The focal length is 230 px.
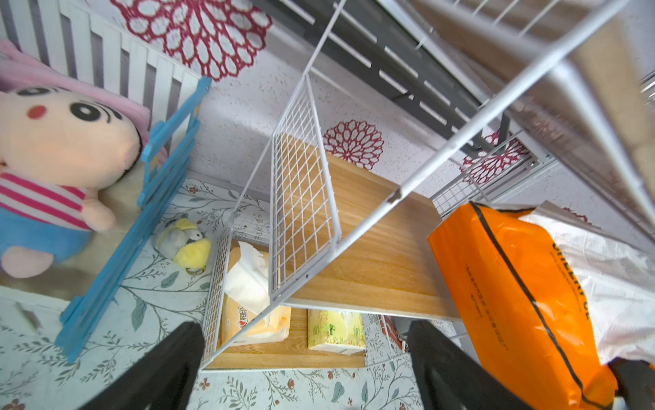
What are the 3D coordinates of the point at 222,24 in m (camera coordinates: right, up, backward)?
(-0.129, 0.245, -0.336)

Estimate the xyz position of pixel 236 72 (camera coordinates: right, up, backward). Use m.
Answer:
(-0.125, 0.205, -0.384)

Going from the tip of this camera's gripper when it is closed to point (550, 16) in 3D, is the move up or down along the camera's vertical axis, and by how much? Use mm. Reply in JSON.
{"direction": "up", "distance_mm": 97}

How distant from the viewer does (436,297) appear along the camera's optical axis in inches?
9.52

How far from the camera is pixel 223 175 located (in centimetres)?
53.7

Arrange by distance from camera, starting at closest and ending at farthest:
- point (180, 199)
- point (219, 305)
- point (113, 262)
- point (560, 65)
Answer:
point (560, 65) → point (113, 262) → point (219, 305) → point (180, 199)

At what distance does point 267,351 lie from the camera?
0.351 m

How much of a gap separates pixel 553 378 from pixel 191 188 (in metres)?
0.524

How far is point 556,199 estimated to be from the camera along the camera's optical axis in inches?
22.89

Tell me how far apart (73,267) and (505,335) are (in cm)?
42.7

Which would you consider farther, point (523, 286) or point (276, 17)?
point (276, 17)

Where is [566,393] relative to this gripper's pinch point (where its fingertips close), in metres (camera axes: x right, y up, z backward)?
(0.170, -0.068, -0.057)

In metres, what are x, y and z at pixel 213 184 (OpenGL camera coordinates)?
(-0.212, 0.038, -0.498)

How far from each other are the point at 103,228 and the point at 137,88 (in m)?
0.201

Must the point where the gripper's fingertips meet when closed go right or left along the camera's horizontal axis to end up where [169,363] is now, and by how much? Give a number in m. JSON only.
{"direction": "left", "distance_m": 0.042}

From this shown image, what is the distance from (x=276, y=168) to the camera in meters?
0.245

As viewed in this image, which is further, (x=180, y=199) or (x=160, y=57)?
(x=180, y=199)

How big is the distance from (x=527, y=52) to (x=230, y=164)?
518 millimetres

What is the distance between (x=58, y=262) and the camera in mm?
230

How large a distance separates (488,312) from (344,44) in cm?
30.6

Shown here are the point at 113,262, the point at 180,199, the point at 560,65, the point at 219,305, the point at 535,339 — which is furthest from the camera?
the point at 180,199

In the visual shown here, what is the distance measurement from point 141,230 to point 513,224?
0.427 m

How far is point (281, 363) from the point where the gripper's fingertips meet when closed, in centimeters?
31.8

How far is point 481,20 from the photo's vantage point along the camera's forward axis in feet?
0.253

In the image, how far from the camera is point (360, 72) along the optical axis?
0.300m

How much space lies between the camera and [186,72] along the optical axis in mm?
309

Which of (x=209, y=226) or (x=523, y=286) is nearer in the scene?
(x=523, y=286)
